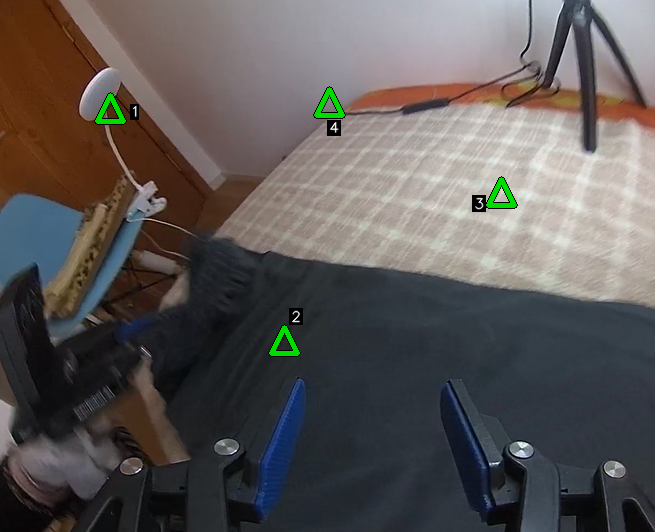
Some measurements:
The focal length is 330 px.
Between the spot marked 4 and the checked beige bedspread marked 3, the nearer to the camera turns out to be the checked beige bedspread marked 3.
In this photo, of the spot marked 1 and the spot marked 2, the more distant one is the spot marked 1.
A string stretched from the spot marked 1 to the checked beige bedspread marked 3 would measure 1.487 metres.
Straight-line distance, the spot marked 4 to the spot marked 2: 0.616 metres.
